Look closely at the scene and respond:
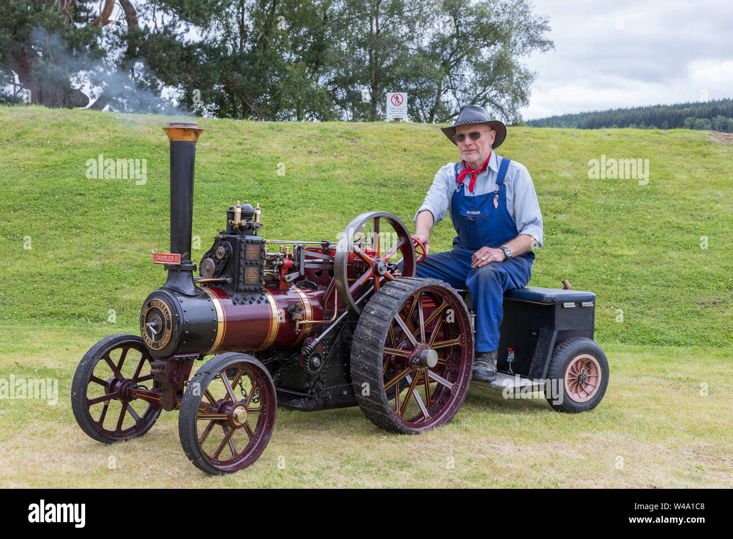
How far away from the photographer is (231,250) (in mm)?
3973

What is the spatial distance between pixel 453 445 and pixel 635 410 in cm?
189

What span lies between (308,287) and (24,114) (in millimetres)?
13790

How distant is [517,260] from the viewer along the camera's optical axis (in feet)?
16.9

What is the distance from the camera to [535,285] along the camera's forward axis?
1016 centimetres

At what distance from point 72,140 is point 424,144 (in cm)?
798

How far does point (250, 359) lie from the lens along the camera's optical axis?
3.69 metres

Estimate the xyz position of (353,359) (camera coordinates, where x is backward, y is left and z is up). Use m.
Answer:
(-4.27, 0.08, -0.58)

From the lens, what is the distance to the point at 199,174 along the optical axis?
44.1ft

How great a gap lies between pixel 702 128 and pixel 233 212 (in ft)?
68.1

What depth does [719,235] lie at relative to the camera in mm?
12062

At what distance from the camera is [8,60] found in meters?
17.8

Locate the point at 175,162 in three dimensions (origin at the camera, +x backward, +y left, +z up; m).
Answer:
(-3.61, 1.04, 0.58)

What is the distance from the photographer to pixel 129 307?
880cm

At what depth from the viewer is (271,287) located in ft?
14.2

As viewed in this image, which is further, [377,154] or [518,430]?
[377,154]

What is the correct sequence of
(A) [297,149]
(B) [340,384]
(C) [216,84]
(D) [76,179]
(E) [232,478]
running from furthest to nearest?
(C) [216,84] > (A) [297,149] > (D) [76,179] > (B) [340,384] > (E) [232,478]

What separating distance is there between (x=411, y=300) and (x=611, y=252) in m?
7.93

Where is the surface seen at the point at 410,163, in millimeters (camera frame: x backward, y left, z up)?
(-14992, -987, 2389)

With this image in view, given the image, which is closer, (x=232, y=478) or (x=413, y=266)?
(x=232, y=478)

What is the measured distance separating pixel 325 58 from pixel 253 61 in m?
4.19

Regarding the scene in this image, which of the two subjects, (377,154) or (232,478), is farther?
(377,154)

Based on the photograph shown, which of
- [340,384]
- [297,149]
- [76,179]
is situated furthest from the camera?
[297,149]
